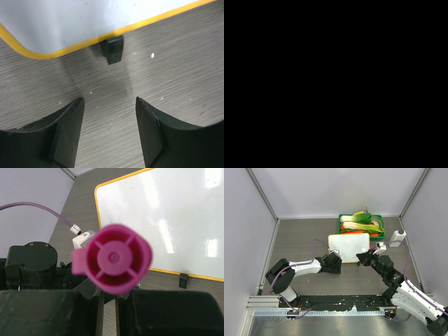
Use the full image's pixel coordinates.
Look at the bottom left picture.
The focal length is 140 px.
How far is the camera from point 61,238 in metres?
0.66

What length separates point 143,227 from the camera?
29.5cm

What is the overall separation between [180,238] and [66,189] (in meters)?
0.81

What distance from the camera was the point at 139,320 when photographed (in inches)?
1.32

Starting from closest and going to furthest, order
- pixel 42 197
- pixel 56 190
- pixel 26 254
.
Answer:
pixel 26 254 < pixel 42 197 < pixel 56 190

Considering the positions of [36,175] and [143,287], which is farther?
[36,175]

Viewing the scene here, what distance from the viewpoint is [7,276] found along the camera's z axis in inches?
8.04

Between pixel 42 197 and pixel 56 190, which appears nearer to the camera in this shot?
pixel 42 197

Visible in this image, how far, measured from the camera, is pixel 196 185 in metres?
0.21

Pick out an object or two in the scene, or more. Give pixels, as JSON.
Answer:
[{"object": "magenta plastic marker", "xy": [113, 258]}]

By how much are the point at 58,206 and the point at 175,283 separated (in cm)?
77.5

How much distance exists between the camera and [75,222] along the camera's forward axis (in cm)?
63.5

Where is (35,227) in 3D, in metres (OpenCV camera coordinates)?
(-0.415, -0.131, 0.736)

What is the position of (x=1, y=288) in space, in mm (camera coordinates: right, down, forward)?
(-177, 58, 217)

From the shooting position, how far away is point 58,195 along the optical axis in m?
0.81

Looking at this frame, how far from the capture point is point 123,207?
31.0 centimetres

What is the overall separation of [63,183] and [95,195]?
604 millimetres

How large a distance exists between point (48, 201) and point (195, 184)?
767 mm
